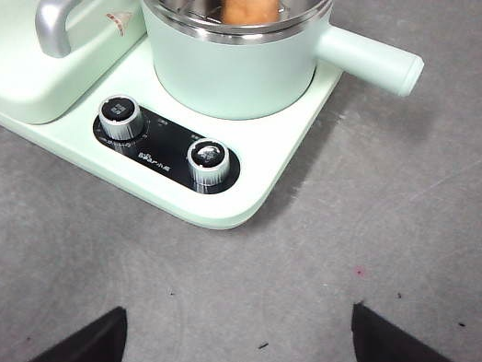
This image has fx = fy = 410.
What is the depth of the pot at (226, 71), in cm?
33.1
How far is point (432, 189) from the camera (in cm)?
40.4
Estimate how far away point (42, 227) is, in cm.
37.1
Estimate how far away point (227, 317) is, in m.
0.339
